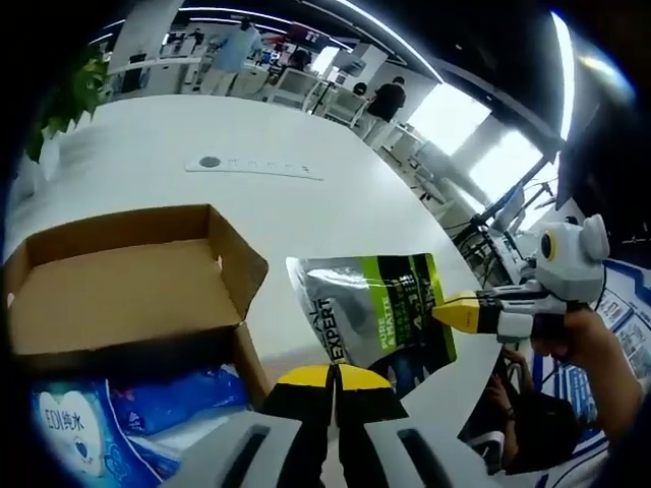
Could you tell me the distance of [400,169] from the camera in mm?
3682

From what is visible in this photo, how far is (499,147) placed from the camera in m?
2.668

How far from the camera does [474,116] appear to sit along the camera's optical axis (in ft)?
9.283

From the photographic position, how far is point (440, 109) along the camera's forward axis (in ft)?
10.784

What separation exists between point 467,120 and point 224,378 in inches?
194.87

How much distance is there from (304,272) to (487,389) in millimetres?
934

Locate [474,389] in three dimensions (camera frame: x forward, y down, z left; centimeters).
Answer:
(30.0, 24.4, -27.1)

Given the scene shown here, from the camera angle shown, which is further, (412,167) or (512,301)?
(412,167)

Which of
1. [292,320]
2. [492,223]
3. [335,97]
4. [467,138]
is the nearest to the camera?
[292,320]

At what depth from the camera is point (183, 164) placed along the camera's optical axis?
27.5 cm

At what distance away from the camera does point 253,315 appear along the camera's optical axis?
20.8 centimetres

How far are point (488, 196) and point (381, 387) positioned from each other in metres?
4.287

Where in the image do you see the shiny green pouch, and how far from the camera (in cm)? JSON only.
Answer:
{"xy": [373, 316], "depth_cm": 14.8}

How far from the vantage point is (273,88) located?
164.2 cm

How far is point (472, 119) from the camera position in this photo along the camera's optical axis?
2.883 m

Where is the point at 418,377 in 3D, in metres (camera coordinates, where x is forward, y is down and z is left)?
(0.157, 0.098, -0.072)

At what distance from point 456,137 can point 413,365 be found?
4702 mm

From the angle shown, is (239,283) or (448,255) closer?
(239,283)
